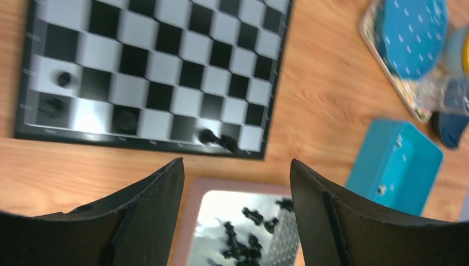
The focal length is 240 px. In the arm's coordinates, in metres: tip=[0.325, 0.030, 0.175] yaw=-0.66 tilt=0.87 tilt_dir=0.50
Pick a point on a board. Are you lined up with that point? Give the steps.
Board: pixel (147, 71)
Where the gripper would land, going straight down: (181, 135)
Offset right in the image ≈ -0.037 m
Offset up in the image ≈ 0.071 m
Image right, in the arm's axes = (cos(yaw), sin(yaw)) = (cos(-0.66), sin(-0.66)) = (0.790, -0.613)
Image up, in the arm's axes = (-sin(yaw), cos(yaw)) = (0.613, 0.790)
Move = offset right * image right + offset up * image up = -0.037 * (0.790, -0.613) + 0.071 * (0.613, 0.790) = (0.014, 0.079) m
Goal = tip + move = (0.325, 0.030) + (0.014, 0.079) = (0.339, 0.109) m
Length of the move = sqrt(0.014^2 + 0.079^2) = 0.080 m
Lined up (within 0.02 m)? 0.080 >= 0.02, so no
